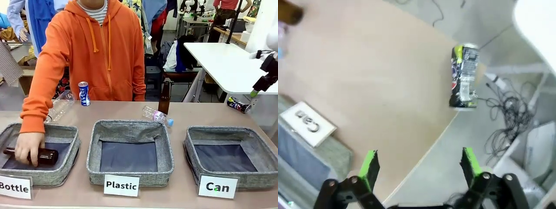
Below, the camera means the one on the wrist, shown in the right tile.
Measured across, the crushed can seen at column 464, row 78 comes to 4 cm.
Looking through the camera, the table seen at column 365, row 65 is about 29 cm away.
